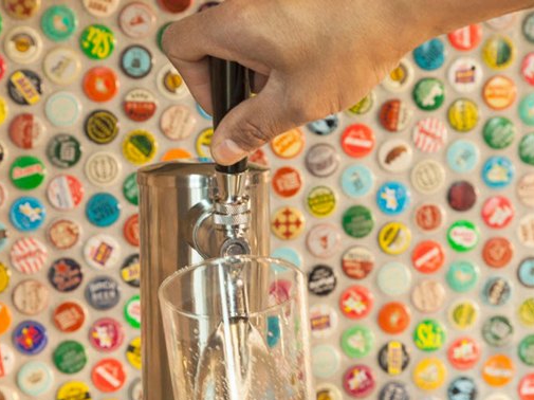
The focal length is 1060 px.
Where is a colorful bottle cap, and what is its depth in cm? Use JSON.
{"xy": [22, 44], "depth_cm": 91.1}
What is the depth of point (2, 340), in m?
0.95
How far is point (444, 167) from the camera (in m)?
1.00
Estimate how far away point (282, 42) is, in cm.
50.5
